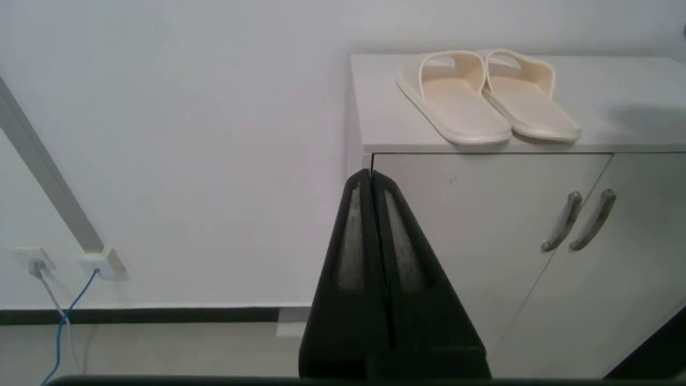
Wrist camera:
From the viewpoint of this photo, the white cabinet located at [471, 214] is 0.324 meters away.
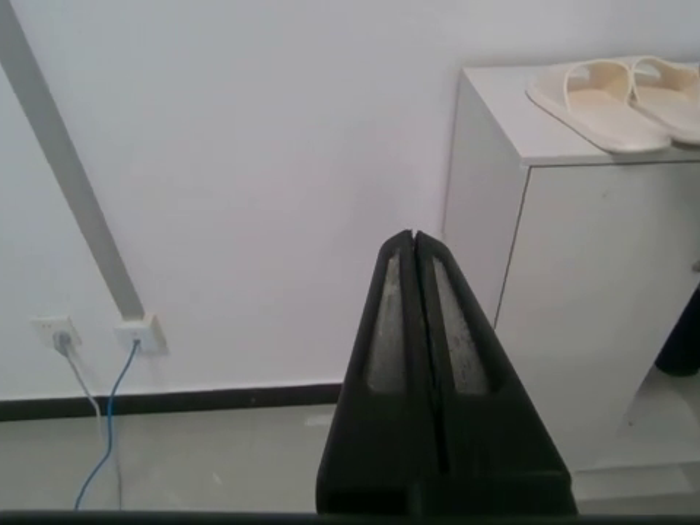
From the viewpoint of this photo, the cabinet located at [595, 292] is 0.449 meters away.
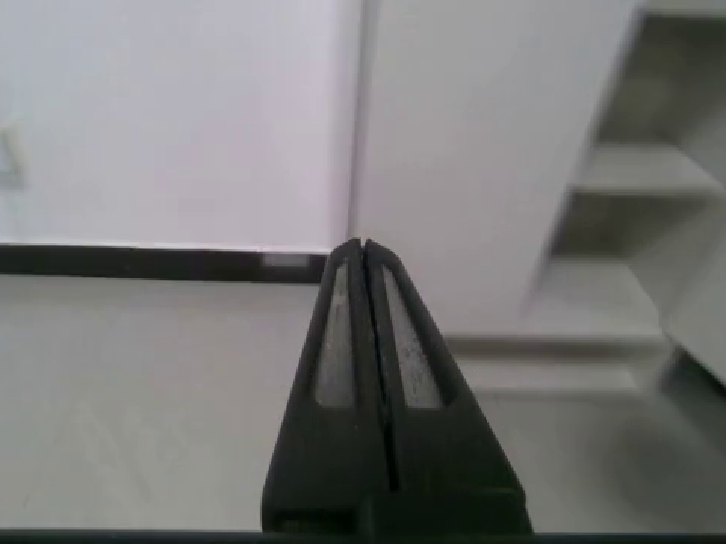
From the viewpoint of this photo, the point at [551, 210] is 0.491 meters away.
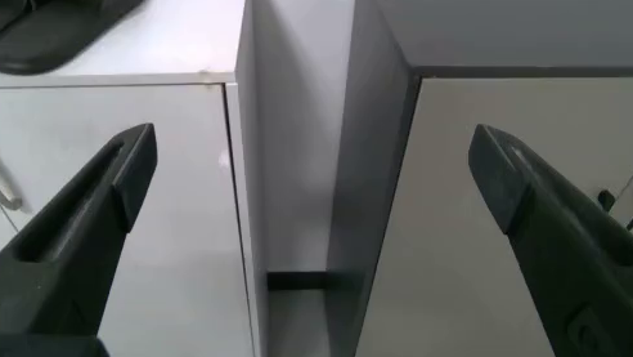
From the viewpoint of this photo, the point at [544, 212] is 0.097 meters away.
